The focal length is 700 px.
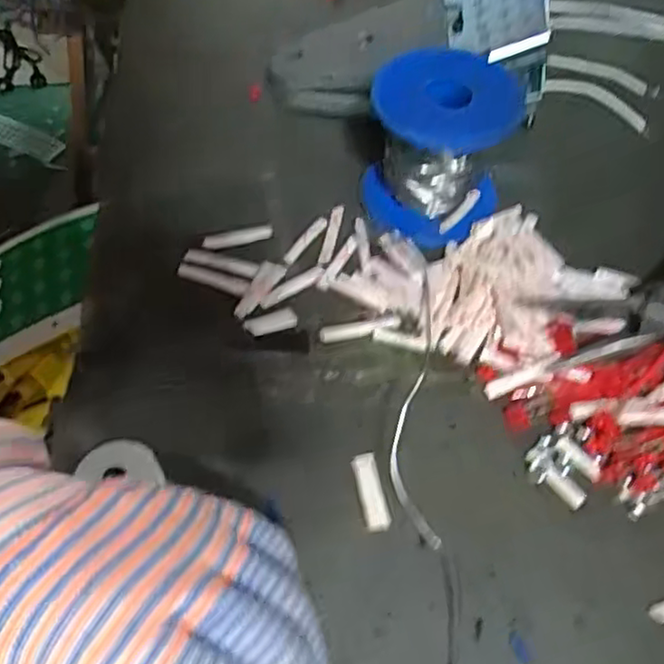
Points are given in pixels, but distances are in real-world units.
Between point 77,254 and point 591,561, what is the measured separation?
251mm

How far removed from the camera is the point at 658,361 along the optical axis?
0.284 metres

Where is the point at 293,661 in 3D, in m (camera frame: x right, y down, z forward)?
(-0.010, 0.083, 0.176)

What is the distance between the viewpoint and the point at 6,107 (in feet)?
5.176

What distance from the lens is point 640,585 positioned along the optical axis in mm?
243

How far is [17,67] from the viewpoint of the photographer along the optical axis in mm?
1638

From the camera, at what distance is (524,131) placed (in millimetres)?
366

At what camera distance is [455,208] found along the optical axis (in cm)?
33.2

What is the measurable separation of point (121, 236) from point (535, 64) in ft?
0.689

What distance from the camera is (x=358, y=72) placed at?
1.181 ft

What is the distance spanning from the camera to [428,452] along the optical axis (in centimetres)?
26.5

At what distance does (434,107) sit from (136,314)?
0.506 ft

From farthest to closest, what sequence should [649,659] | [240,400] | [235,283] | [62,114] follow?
1. [62,114]
2. [235,283]
3. [240,400]
4. [649,659]

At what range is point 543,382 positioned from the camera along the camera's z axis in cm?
28.0

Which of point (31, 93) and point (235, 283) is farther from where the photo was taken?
point (31, 93)

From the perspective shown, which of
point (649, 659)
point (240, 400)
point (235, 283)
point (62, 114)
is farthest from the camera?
point (62, 114)

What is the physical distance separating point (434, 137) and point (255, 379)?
0.401 ft

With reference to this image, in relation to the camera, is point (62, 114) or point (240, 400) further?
point (62, 114)

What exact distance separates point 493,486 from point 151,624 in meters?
0.141

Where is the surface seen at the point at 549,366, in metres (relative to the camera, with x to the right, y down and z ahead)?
(0.088, 0.014, 0.283)

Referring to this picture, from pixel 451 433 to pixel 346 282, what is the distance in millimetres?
84

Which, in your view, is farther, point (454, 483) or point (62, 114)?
point (62, 114)

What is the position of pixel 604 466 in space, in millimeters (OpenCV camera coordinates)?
(103, 51, 264)
